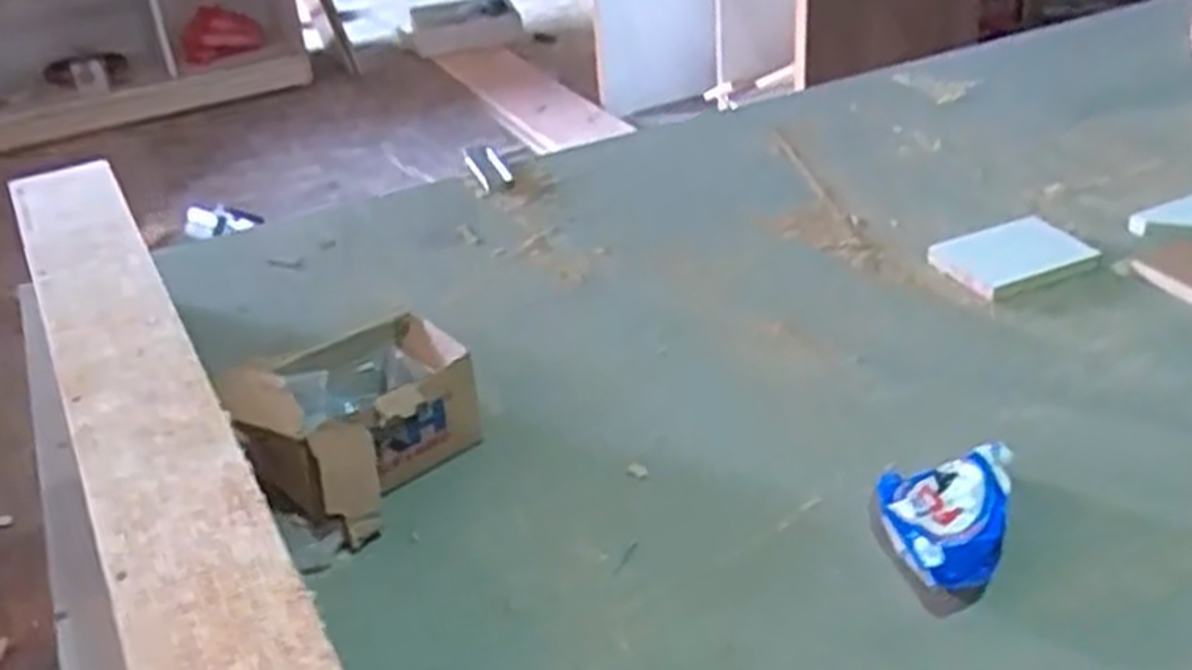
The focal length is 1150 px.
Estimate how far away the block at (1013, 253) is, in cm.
117.5
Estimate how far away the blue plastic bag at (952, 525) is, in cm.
83.3
